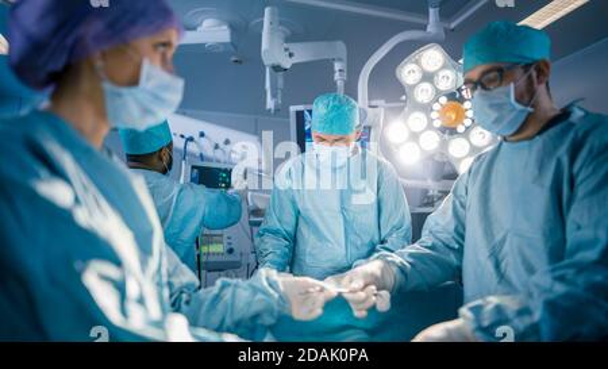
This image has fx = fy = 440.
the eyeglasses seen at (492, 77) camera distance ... 104.4 cm
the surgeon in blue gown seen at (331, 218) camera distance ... 156.5 cm
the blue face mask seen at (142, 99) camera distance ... 81.6 cm
